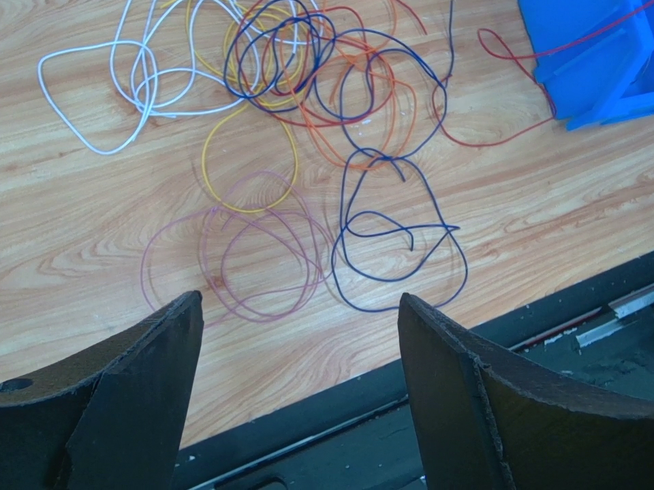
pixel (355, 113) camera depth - 16.1 in
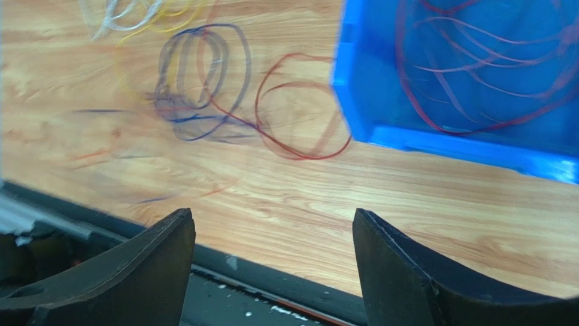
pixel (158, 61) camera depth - 18.6 in
